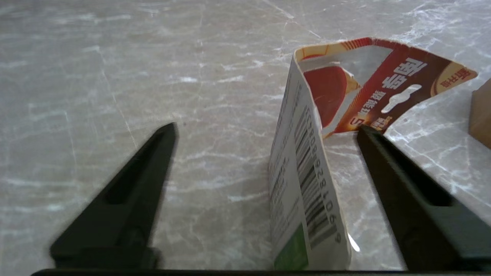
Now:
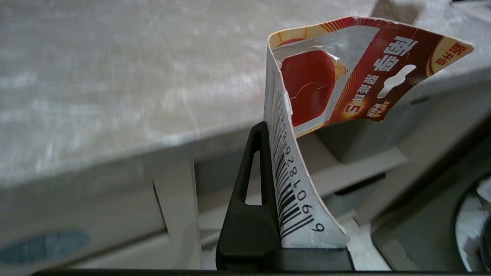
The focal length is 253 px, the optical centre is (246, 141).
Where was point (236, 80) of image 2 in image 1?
hidden
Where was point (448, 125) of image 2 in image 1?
out of view
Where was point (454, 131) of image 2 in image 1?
out of view
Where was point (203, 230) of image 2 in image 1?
out of view
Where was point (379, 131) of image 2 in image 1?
hidden
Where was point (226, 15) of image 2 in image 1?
[230, 42]
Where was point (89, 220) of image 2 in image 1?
out of view
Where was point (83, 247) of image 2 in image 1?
out of view
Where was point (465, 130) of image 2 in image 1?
out of view
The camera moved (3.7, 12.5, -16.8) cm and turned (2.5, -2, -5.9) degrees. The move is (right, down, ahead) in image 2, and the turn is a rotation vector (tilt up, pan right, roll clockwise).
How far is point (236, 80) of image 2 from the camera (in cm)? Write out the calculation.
In image 1: hidden, so can't triangulate
Estimated depth: about 30.7 cm
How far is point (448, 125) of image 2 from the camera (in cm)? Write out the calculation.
In image 1: out of view, so can't triangulate
Estimated depth: about 70.1 cm
